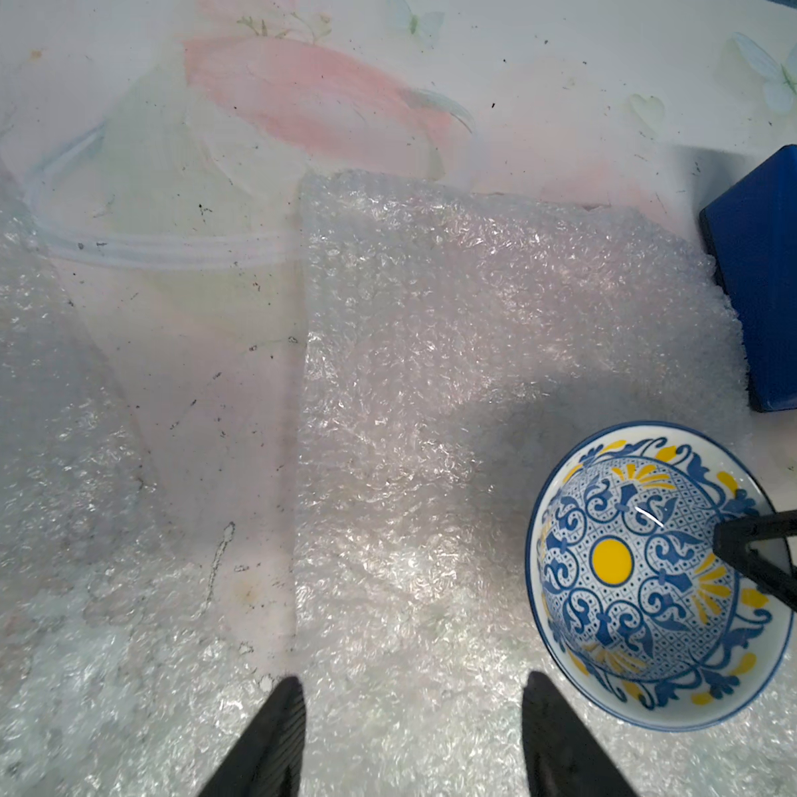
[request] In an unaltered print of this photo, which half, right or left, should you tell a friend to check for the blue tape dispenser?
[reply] right
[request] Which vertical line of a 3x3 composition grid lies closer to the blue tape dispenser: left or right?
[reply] right
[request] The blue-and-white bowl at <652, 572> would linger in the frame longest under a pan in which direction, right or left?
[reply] right
